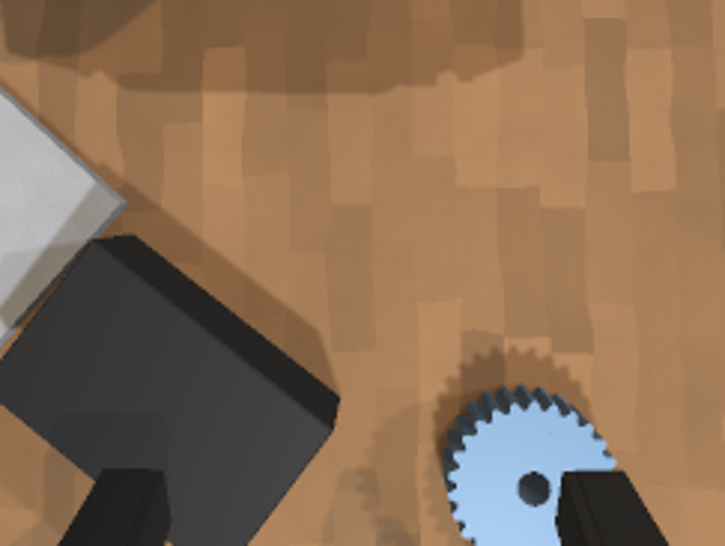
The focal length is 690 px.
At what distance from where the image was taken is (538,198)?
0.26 meters

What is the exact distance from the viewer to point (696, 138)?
0.25 metres

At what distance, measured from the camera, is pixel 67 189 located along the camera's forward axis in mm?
254

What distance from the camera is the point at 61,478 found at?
0.27m

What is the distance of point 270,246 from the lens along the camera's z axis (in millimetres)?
262

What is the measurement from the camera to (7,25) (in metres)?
0.26

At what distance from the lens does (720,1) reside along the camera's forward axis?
24.7 cm
